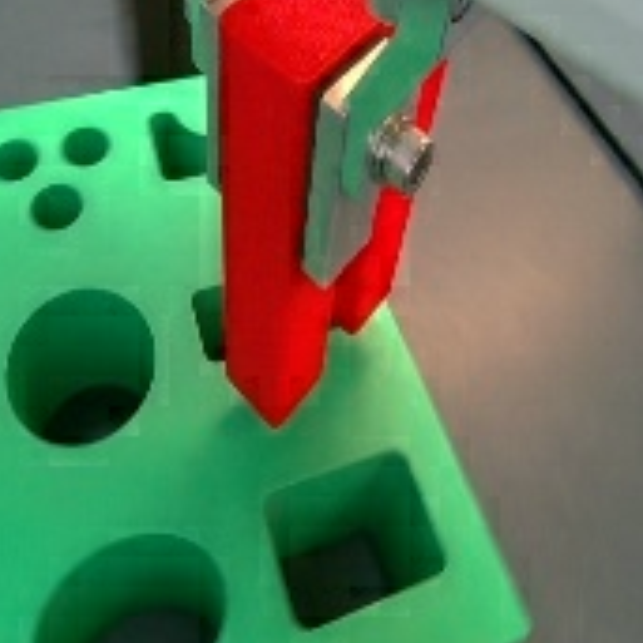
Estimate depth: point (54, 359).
It's about 22.8 centimetres away.
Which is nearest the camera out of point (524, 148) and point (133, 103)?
I'd say point (133, 103).
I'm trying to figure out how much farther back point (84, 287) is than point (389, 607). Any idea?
The gap is 3.7 centimetres.
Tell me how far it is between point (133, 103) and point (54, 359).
Roughly 10.3 centimetres.
